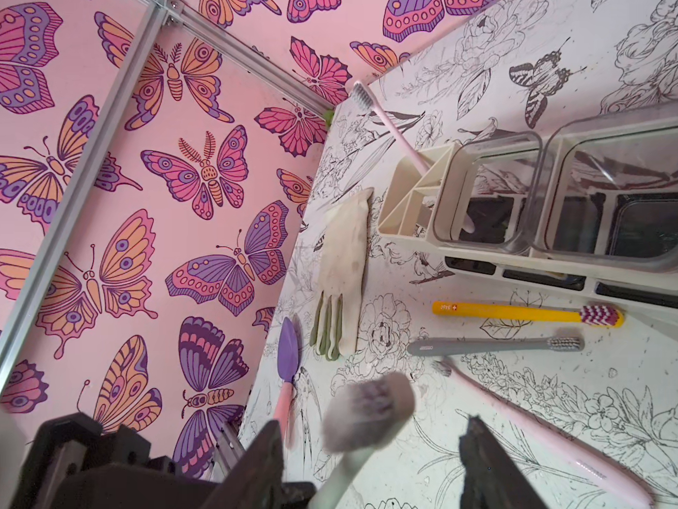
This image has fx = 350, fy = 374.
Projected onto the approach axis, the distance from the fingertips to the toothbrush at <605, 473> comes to 7.9cm.
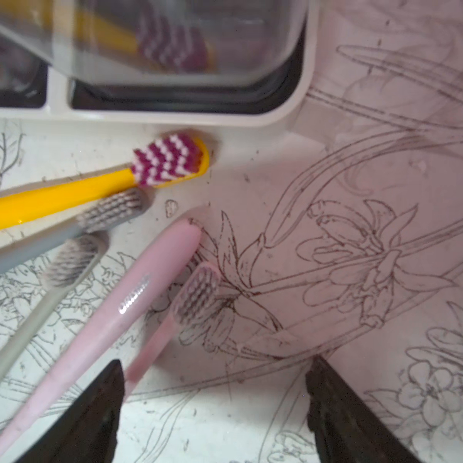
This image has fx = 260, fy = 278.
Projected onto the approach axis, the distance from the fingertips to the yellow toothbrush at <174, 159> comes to 2.1cm.
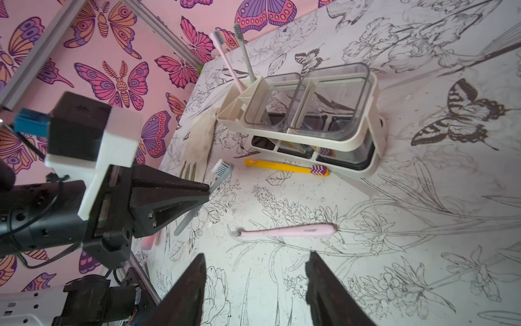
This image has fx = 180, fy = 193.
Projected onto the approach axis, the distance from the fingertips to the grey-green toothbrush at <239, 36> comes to 23.2cm.
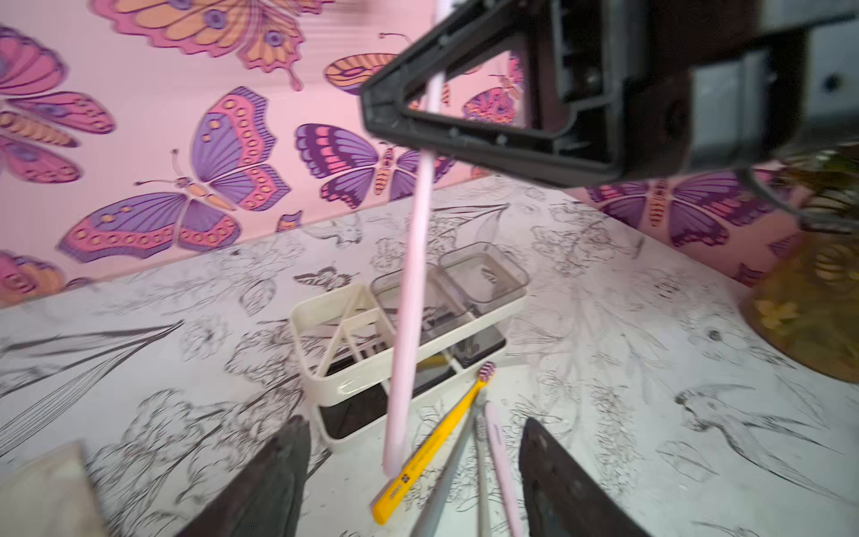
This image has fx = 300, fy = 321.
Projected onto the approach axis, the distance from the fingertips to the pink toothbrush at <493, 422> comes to 14.0cm.
